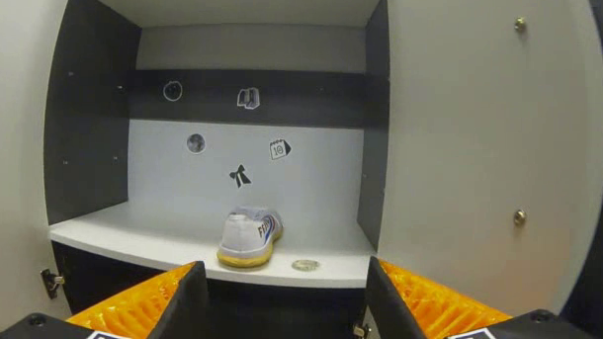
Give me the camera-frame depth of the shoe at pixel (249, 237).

14.2 inches

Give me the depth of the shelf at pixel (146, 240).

16.3 inches

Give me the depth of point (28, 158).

12.1 inches

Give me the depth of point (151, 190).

23.9 inches

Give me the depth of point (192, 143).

23.5 inches

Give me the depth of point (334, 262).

16.3 inches

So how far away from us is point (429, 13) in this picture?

8.6 inches

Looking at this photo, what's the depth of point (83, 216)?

17.6 inches

